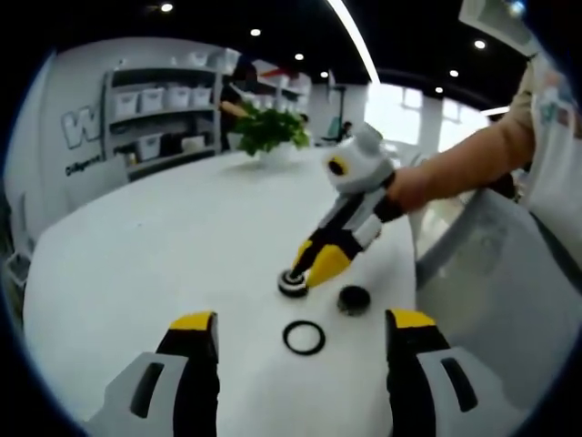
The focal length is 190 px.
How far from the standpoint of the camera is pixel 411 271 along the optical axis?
11.29 inches

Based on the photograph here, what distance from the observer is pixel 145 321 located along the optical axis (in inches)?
6.63

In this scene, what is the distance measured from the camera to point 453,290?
22.1 centimetres

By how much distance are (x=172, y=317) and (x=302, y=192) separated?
0.485 m

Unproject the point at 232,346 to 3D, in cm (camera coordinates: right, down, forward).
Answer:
(-7.2, 13.4, 17.2)

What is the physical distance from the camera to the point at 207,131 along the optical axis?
8.143 feet

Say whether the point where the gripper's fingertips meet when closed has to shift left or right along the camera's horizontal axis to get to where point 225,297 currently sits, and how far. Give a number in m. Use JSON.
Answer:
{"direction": "left", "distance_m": 0.101}

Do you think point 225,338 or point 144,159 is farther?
point 144,159

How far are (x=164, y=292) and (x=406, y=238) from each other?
470 millimetres

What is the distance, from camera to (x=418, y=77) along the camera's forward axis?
298.1 centimetres

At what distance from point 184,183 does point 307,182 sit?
0.484 metres

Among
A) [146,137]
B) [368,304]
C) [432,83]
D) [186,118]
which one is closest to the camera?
[368,304]

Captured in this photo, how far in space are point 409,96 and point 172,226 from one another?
5556 millimetres

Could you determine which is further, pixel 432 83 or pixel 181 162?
pixel 432 83

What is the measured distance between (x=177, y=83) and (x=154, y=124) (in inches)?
24.80

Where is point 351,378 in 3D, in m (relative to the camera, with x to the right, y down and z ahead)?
(0.054, 0.157, 0.144)

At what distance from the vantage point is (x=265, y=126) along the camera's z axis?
0.715 metres

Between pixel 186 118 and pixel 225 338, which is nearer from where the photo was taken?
pixel 225 338

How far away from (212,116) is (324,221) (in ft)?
9.968

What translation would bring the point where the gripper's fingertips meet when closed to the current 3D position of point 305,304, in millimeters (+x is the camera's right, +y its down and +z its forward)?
(6, 46, 118)

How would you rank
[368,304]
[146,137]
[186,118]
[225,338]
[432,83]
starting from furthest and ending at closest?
[432,83] > [186,118] > [146,137] > [368,304] > [225,338]

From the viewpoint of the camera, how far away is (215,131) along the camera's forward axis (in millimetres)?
2012

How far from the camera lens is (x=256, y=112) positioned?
75.8cm

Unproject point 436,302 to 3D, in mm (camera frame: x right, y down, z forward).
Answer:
(223, 127, 232)

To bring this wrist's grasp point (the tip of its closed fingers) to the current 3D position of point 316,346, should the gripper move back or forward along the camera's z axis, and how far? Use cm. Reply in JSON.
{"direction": "forward", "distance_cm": 6.2}

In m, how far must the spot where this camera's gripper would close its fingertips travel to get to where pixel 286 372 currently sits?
0.098

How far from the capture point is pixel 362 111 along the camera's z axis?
4271 millimetres
